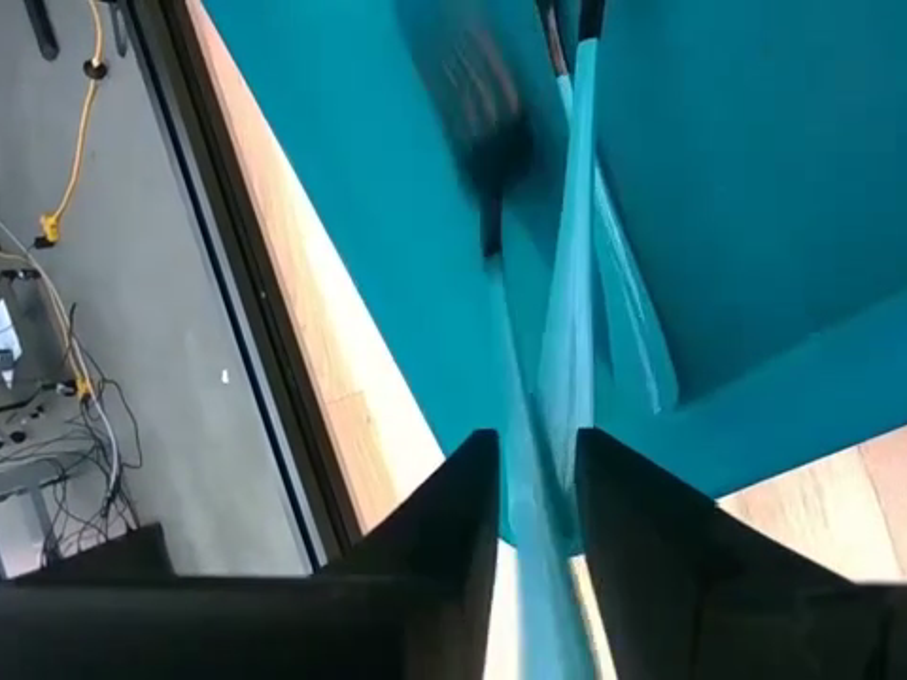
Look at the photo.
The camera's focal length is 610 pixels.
[INFO] up-down alignment to the teal handle at <567, 359>, tool frame (m; positive means up): 0.013
[INFO] offset to the teal-handled utensil at <565, 284>, gripper frame (m; count right and up and forward as positive): (0.007, 0.026, 0.021)
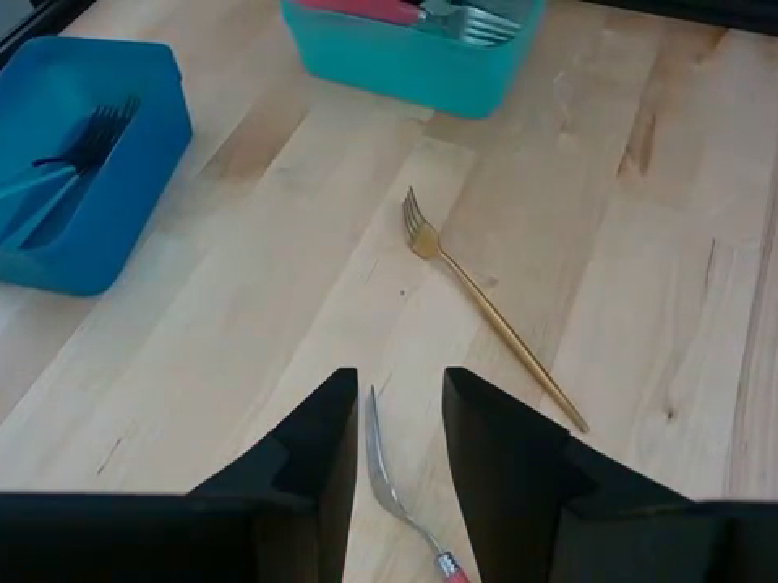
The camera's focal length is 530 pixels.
[INFO] up-down alignment to the red-handled fork at <380, 473>, tool frame (m; use signs: + is up): -0.129
